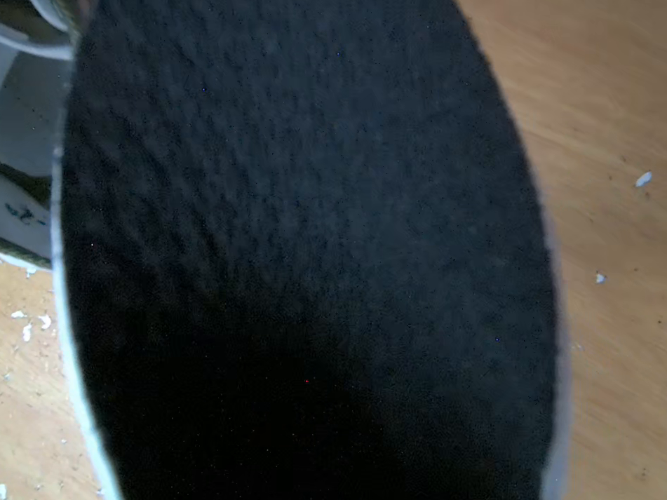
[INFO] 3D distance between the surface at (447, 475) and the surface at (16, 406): 25.7 centimetres
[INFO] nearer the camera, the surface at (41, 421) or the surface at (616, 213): the surface at (616, 213)
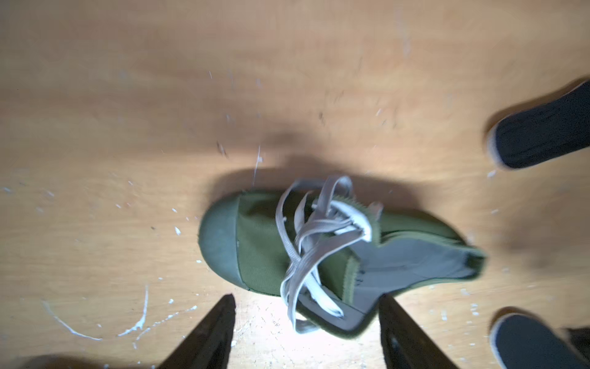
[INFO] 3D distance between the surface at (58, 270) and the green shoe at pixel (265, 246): 21.7 centimetres
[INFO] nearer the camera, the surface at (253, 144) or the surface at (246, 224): the surface at (246, 224)
